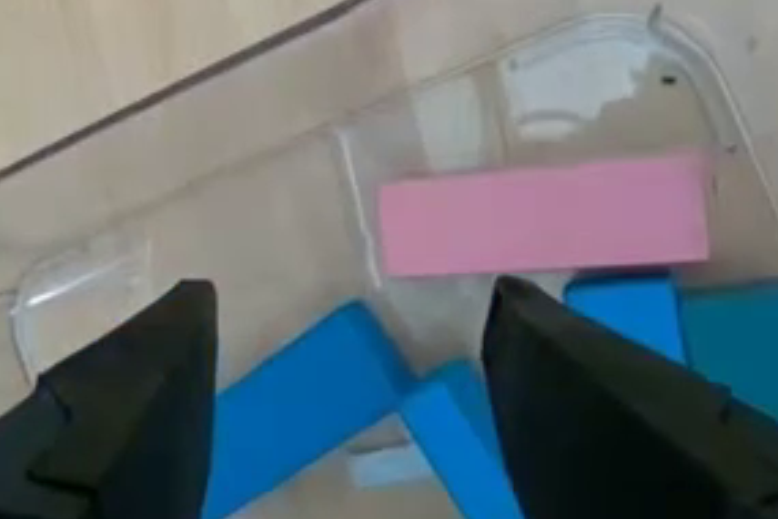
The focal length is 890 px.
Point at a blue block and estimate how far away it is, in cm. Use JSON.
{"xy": [318, 394], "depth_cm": 23.7}
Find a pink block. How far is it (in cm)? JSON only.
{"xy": [596, 217], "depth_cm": 20.3}
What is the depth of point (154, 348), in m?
0.083
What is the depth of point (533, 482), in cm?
9.1
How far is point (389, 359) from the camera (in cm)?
23.1
